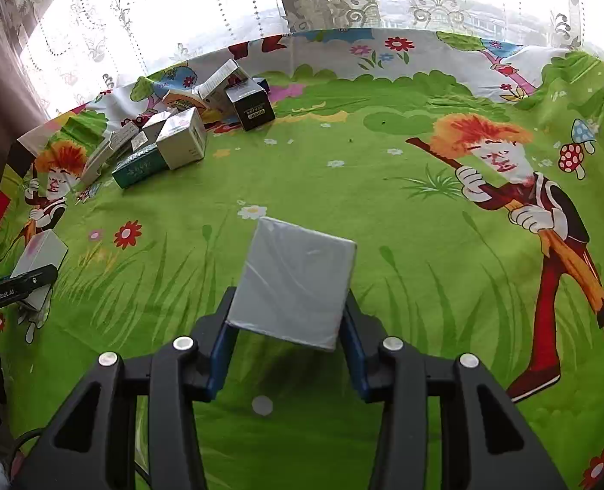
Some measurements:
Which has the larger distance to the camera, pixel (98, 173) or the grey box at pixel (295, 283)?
pixel (98, 173)
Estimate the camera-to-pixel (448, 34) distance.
Pixel (448, 34) sits about 10.6 inches away.
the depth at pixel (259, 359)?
Estimated at 4.7 inches.
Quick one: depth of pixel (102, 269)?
I'd estimate 7.2 inches.
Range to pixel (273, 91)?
13.0 inches.
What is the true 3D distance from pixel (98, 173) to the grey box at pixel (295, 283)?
Estimated: 15.4 inches.
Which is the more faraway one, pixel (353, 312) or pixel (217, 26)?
pixel (217, 26)
